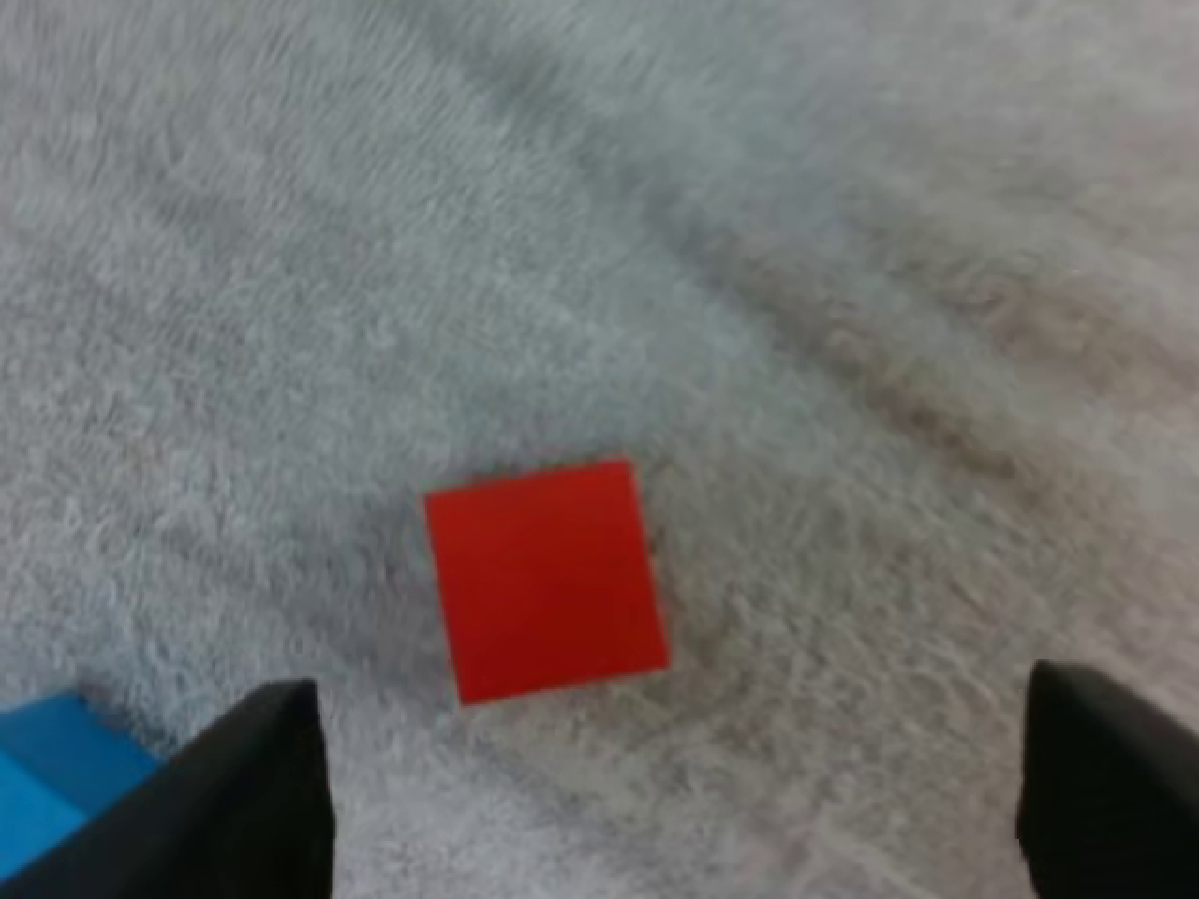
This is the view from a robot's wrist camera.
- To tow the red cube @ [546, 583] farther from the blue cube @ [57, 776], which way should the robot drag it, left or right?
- right
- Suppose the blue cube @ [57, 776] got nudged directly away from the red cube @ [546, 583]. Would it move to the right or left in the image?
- left
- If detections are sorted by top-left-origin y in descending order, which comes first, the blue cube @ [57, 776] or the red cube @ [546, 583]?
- the blue cube
